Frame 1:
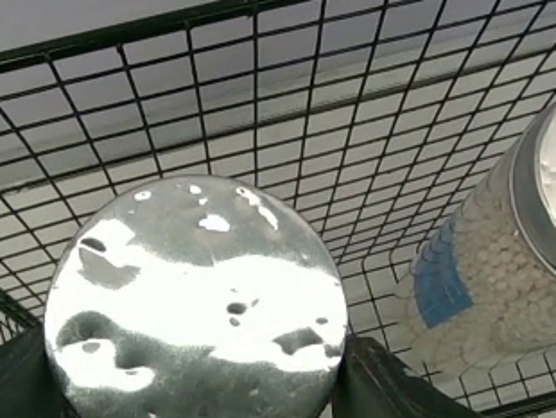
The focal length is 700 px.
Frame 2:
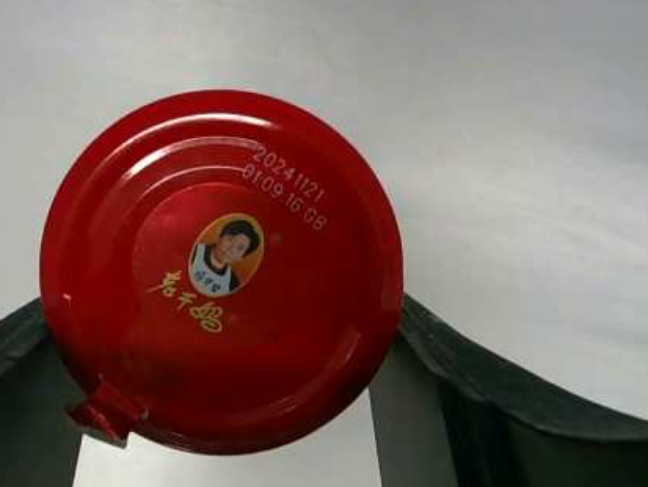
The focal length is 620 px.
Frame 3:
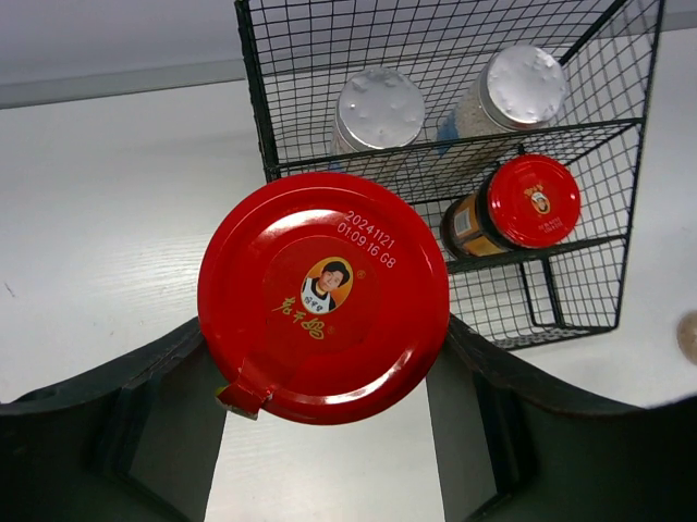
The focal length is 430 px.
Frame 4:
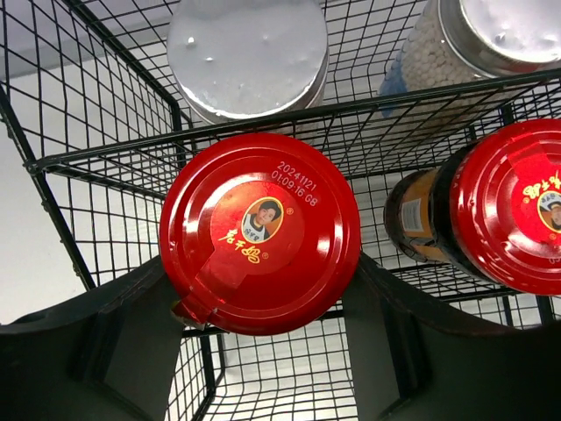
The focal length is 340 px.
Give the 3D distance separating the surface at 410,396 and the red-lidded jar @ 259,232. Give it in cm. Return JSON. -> {"answer_cm": 5.8}
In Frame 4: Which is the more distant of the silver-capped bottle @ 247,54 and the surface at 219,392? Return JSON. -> {"answer": "surface at 219,392"}
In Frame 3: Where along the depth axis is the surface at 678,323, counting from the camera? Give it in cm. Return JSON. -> {"answer_cm": 46.9}
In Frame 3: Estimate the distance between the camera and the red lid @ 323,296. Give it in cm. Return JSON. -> {"answer_cm": 10.7}
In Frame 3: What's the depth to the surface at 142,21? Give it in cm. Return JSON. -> {"answer_cm": 39.7}
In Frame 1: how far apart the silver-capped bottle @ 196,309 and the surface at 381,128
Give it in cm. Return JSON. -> {"answer_cm": 27.9}
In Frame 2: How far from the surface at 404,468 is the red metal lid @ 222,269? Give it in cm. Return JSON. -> {"answer_cm": 4.9}
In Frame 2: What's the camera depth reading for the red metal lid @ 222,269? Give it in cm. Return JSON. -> {"answer_cm": 10.6}
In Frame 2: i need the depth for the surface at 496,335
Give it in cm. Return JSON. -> {"answer_cm": 27.9}
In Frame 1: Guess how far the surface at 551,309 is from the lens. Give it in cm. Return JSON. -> {"answer_cm": 18.8}
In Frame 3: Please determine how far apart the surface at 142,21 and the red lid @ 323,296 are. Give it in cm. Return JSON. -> {"answer_cm": 42.0}
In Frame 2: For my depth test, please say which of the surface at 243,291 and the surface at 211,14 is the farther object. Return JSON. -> {"answer": "surface at 211,14"}
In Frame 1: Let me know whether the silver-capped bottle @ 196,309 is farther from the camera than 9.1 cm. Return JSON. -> {"answer": true}
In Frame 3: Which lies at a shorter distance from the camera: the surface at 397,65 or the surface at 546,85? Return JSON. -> {"answer": "surface at 546,85"}
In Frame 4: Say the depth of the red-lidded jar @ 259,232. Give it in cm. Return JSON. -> {"answer_cm": 10.5}
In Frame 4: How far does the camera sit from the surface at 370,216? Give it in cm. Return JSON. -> {"answer_cm": 29.1}
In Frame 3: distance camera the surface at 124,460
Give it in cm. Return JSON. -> {"answer_cm": 7.0}
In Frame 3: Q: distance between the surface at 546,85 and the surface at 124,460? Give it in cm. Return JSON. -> {"answer_cm": 31.5}
